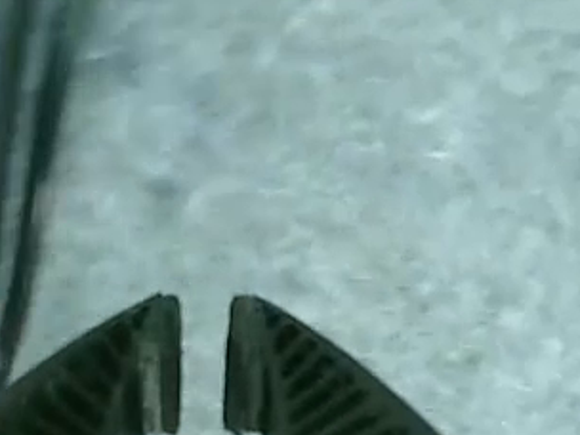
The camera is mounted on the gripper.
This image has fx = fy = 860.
greater camera distance (the spot at pixel (264, 332), the spot at pixel (535, 105)):
spot at pixel (535, 105)
